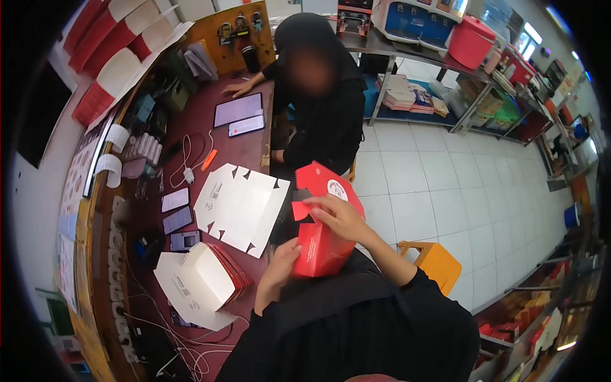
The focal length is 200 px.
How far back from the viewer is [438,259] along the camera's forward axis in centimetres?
83.7

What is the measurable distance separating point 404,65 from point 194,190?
278.2 cm

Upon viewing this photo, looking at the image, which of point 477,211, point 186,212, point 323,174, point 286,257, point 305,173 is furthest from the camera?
point 477,211

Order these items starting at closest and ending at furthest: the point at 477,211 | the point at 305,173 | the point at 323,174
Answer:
the point at 305,173, the point at 323,174, the point at 477,211

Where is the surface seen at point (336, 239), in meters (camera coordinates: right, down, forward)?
(0.055, 0.100, 0.447)

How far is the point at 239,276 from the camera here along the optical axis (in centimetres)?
51.0

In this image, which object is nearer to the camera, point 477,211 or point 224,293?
point 224,293

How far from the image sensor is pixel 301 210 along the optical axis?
0.41 m

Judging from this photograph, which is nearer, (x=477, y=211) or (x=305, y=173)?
(x=305, y=173)

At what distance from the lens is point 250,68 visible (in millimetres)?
853

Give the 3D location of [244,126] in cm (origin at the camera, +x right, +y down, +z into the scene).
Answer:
(-29.5, -30.2, 77.4)

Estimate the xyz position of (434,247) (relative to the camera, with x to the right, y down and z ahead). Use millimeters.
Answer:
(636, 266, 857)

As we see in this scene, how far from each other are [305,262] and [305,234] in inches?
2.36

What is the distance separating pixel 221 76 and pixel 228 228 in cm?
89.9

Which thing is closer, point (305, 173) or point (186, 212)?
point (305, 173)

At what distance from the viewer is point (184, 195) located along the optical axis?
2.266 ft

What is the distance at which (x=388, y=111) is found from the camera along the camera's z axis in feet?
5.24

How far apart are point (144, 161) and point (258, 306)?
826 millimetres

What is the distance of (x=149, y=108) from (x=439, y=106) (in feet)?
7.79

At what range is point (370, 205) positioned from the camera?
60.43 inches

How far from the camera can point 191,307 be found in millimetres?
386

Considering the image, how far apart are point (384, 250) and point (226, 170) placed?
0.64m

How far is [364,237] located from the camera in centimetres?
36.3
